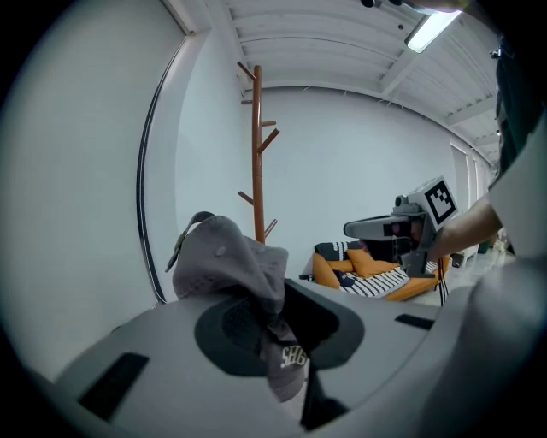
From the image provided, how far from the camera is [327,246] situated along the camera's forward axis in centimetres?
141.8

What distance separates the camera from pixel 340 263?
4.177ft

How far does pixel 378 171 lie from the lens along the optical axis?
1.34 meters

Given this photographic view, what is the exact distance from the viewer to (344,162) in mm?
1344

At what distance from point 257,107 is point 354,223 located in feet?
1.52

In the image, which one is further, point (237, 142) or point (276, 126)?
point (276, 126)

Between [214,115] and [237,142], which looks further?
[237,142]

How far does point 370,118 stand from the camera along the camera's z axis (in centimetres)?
124.9

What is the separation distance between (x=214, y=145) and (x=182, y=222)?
56.1cm

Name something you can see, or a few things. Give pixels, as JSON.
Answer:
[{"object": "cap", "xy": [224, 257]}]

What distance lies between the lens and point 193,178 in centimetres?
57.5

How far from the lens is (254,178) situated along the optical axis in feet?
1.27

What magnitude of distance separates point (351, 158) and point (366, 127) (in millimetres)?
567

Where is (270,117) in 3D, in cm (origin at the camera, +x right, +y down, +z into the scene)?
(-4.7, -120.8, 130.3)

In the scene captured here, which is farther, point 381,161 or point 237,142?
point 381,161

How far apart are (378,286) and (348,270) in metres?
0.34

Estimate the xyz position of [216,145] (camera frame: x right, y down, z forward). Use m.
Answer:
(-0.400, -0.508, 0.780)

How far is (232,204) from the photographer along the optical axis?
1091 mm
